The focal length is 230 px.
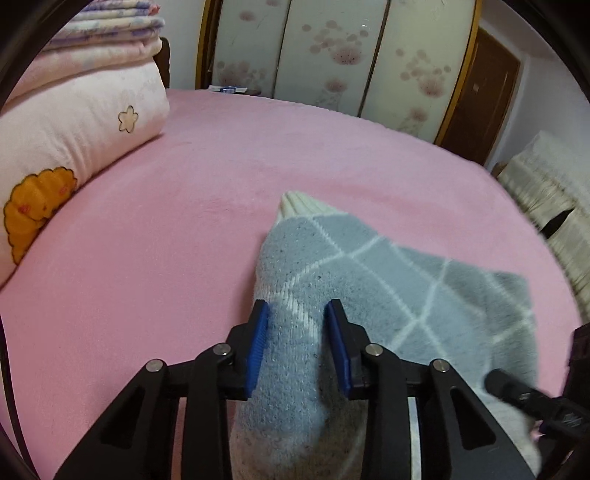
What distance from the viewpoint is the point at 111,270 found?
221 millimetres

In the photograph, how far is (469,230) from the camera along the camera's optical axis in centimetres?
43.9

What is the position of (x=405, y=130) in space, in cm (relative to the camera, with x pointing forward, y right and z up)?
(152.6, 92.2, 99.8)

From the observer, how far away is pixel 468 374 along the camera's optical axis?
6.10 inches

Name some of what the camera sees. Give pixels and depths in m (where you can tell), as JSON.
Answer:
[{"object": "pink bed", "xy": [166, 240], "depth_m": 0.275}, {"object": "pink pillow", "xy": [74, 129]}, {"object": "blue-grey knit sweater", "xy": [398, 266]}, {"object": "brown door", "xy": [479, 81]}]

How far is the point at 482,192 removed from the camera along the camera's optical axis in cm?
71.4

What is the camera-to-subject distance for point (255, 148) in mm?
534

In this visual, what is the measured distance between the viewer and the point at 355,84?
1.366 metres

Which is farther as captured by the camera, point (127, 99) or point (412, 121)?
point (412, 121)

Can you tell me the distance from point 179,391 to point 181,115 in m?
0.976

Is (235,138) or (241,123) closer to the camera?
(235,138)

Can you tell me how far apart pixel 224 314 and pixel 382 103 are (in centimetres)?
188.5

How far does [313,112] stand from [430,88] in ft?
3.869

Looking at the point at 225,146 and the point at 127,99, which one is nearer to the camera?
the point at 127,99

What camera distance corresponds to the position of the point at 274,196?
388 millimetres

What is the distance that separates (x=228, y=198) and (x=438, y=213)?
0.466m

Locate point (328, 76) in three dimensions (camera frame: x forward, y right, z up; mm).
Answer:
(1371, 271, 1348)

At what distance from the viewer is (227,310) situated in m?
0.226
